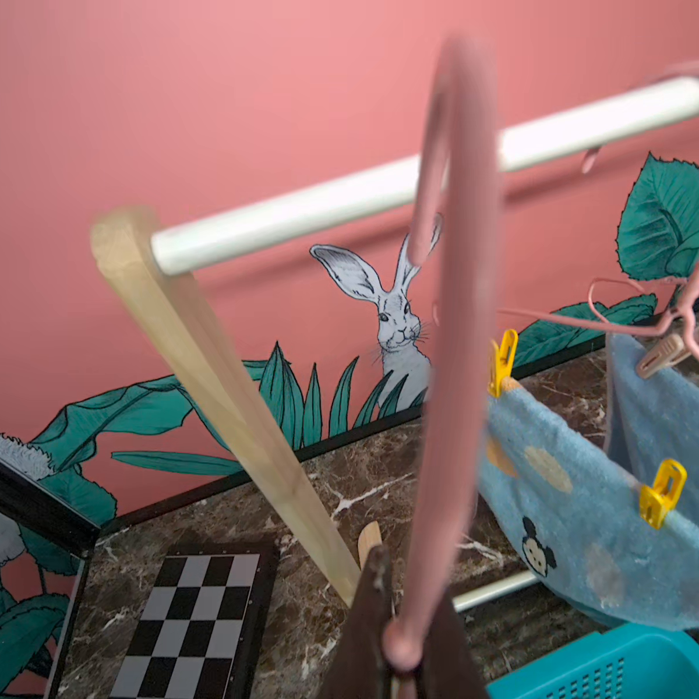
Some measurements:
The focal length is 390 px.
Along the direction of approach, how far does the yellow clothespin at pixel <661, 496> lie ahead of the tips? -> roughly 99 mm
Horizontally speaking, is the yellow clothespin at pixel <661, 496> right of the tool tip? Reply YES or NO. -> YES
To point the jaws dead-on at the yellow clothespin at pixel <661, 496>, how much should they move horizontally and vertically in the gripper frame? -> 154 mm to the right, then 89 mm down
